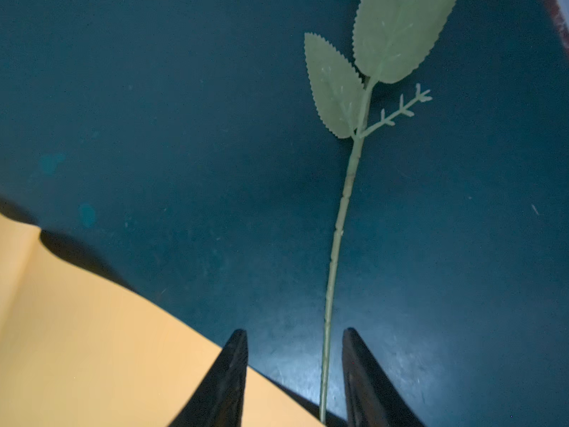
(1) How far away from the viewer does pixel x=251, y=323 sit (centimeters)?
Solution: 15.9 centimeters
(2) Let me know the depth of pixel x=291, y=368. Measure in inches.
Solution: 6.2 inches
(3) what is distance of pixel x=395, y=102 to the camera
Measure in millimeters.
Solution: 138 millimeters
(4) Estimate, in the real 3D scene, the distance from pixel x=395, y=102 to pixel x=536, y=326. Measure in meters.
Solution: 0.144 meters
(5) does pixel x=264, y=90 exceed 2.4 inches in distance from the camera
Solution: Yes
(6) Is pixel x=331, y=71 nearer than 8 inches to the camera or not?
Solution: Yes
